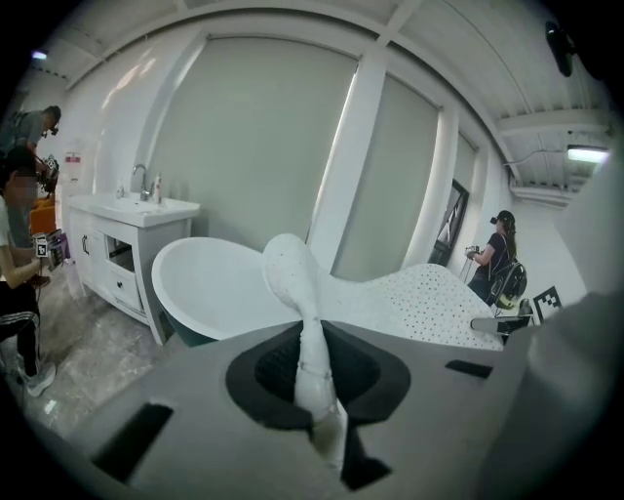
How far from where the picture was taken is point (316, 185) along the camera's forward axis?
1.042 metres

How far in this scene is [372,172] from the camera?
108.3 cm

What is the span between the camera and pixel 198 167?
0.876m

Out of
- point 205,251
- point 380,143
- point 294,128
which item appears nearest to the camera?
point 205,251

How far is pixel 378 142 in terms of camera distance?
1010 millimetres

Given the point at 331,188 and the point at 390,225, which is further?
the point at 390,225

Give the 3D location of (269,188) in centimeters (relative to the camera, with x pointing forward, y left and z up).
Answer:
(100.8, 31.0, 44.5)

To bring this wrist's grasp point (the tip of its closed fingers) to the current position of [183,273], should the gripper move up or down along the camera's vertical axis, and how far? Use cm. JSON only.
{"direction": "down", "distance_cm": 5.1}

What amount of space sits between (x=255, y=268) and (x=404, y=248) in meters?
1.347

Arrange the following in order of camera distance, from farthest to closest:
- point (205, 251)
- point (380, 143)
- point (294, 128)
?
point (380, 143) → point (294, 128) → point (205, 251)

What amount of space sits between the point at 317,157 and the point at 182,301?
1.157m

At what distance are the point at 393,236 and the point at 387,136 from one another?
908mm

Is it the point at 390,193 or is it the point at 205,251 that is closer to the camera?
the point at 205,251

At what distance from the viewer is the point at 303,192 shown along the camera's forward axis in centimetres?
104.7

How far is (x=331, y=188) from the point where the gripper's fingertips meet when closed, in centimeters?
97.4

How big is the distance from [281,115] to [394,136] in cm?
96.5

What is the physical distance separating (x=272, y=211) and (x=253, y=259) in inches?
15.27

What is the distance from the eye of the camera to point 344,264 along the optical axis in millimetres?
1282

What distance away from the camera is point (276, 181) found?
3.278ft

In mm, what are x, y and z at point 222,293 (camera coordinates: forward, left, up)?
(714, 486, -239)

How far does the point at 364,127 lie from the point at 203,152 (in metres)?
1.224

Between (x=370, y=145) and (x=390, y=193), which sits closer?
(x=370, y=145)

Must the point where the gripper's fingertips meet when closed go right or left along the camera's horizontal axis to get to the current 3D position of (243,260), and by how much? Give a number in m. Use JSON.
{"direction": "left", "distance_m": 0.435}

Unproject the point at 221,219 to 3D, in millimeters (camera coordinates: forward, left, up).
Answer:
(1012, 690, 234)

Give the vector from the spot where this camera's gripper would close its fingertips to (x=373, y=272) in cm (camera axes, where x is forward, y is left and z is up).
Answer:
(124.3, -59.3, -17.2)

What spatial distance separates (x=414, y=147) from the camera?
104.7cm

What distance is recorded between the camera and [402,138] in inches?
39.83
